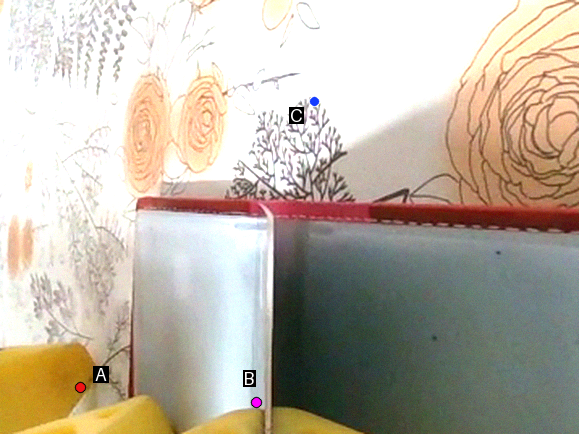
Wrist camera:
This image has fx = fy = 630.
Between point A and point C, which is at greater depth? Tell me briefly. Point A is further away.
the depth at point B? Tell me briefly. 119 millimeters or so.
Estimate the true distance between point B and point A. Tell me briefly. Best guess: 138 millimeters.
